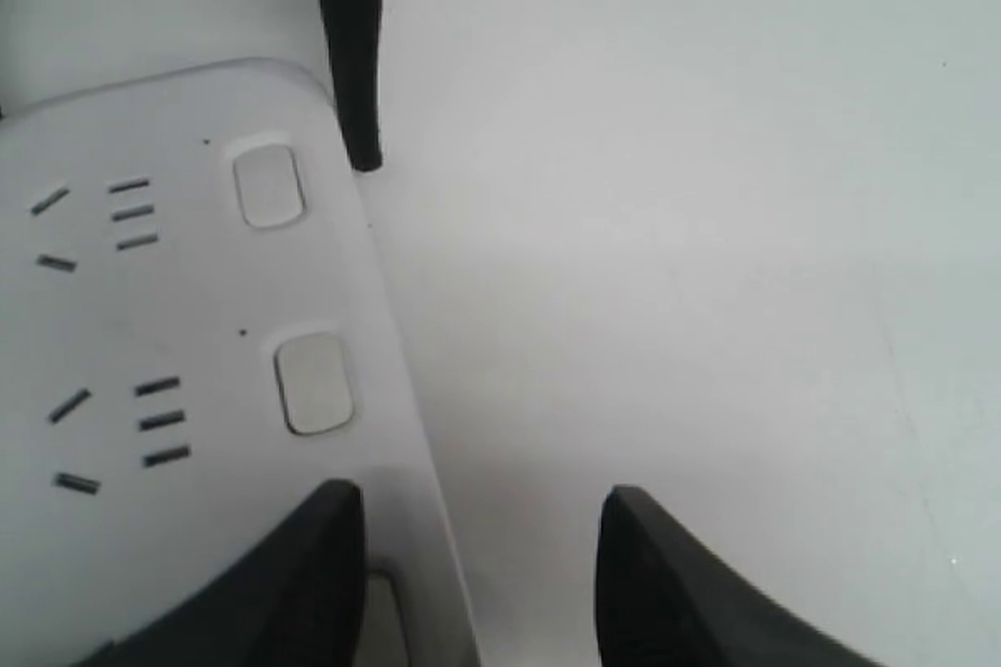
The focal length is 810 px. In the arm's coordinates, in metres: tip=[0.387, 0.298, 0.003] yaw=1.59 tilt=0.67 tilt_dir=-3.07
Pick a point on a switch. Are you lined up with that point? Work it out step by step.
Switch: at (382, 634)
Spot straight below the gripper: (482, 594)
Error right in the picture ~ -0.014 m
Error up in the picture ~ -0.007 m
Picture right, in the arm's axes = (cos(yaw), sin(yaw)) = (cos(1.59), sin(1.59)) = (-0.019, 1.000)
Picture up, in the arm's axes = (-sin(yaw), cos(yaw)) = (-1.000, -0.019)
Move = error right * picture right + error up * picture up = -0.014 * (-0.019, 1.000) + (-0.007) * (-1.000, -0.019) = (0.007, -0.014) m
Goal = tip + move = (0.387, 0.298) + (0.007, -0.014) = (0.394, 0.284) m
Distance to move = sqrt(0.007**2 + (-0.014)**2) = 0.016 m
Lined up (within 0.02 m)? 0.016 < 0.02, so yes
